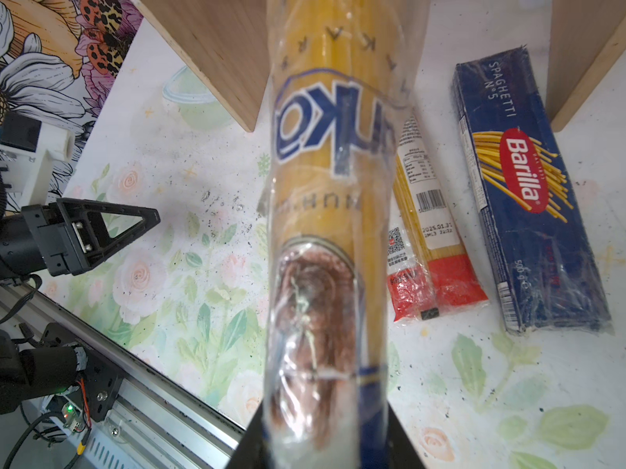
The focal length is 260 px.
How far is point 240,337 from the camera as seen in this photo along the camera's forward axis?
0.34m

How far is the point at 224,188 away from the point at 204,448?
32.6 cm

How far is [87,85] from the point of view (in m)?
0.62

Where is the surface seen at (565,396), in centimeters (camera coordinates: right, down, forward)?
(22.0, 13.2, 21.2)

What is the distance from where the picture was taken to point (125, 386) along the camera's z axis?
0.39 m

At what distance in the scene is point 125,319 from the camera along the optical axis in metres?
0.42

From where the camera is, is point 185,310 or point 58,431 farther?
point 58,431

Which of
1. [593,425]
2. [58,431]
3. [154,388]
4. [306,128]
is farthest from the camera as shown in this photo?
[58,431]

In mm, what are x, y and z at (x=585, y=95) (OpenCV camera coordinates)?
(239, -114, 226)

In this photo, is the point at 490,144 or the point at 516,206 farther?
the point at 490,144

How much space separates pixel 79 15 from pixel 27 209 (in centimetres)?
57.1

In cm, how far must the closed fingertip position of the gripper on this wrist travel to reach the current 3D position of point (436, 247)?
20.5

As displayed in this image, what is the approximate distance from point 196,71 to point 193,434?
1.369ft

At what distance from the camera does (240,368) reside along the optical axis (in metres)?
0.33

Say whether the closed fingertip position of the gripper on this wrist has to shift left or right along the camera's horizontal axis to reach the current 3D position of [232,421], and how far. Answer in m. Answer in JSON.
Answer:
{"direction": "left", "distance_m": 0.100}

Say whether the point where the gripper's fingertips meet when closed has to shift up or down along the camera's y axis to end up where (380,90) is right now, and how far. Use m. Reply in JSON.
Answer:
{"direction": "up", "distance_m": 0.089}

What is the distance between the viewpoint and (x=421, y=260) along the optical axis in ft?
0.84

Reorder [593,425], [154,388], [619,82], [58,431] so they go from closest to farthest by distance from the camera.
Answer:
[593,425] → [619,82] → [154,388] → [58,431]

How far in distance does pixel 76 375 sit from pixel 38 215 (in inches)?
10.75

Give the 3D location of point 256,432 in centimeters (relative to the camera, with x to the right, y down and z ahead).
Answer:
(-1.4, 4.6, 6.4)

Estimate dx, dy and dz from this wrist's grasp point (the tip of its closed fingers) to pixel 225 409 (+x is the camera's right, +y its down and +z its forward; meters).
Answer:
(-0.111, 0.148, 0.229)

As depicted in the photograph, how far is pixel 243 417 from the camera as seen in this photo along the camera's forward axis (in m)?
0.31

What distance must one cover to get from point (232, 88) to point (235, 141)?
0.08 meters

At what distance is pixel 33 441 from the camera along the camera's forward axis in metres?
0.41

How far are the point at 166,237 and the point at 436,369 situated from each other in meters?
0.42

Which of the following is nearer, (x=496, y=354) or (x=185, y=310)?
(x=496, y=354)

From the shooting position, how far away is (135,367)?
1.273ft
